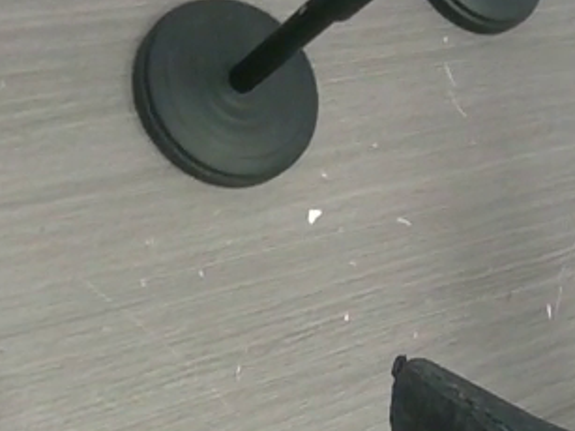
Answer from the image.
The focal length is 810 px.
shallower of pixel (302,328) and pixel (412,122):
pixel (302,328)
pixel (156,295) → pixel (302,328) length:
9.0 cm
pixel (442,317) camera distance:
51.8 cm
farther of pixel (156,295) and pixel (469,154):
pixel (469,154)
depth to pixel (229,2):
47.3 cm
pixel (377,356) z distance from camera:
48.7 cm
